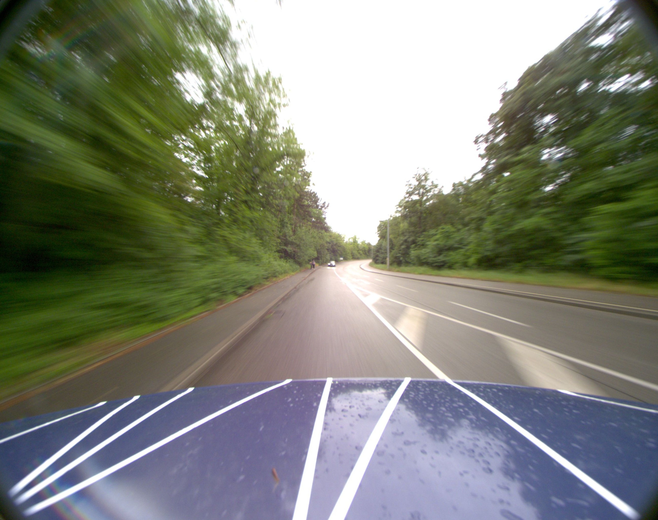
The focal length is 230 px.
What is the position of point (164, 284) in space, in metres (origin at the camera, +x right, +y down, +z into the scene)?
(-3.83, 0.51, 5.35)

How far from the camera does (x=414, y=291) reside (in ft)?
40.0

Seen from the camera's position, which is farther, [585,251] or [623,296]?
[585,251]

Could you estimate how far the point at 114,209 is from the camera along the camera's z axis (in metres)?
3.76

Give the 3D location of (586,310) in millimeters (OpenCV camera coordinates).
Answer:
(7239, 1363, 6542)

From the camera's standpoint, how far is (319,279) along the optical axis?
19858mm

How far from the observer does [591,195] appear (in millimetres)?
10876

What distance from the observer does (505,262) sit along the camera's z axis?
54.7 ft

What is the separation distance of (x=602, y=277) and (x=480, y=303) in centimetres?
604

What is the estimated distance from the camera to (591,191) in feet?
35.8

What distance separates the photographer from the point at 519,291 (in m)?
10.5

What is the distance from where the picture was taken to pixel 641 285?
8846mm

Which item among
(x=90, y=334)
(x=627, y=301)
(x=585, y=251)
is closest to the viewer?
(x=90, y=334)

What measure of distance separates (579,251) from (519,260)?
4.01 meters

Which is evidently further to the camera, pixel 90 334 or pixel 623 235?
pixel 623 235

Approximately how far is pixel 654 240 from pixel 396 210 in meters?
39.2

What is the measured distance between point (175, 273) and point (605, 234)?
16292mm

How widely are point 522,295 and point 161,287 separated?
1250 cm

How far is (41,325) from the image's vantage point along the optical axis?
3395 mm

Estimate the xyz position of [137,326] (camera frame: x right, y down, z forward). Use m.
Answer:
(-3.66, 1.21, 4.39)

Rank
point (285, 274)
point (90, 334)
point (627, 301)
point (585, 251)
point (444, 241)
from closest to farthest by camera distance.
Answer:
1. point (90, 334)
2. point (627, 301)
3. point (585, 251)
4. point (285, 274)
5. point (444, 241)

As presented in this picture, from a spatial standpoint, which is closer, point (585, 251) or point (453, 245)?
point (585, 251)

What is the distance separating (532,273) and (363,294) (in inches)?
382
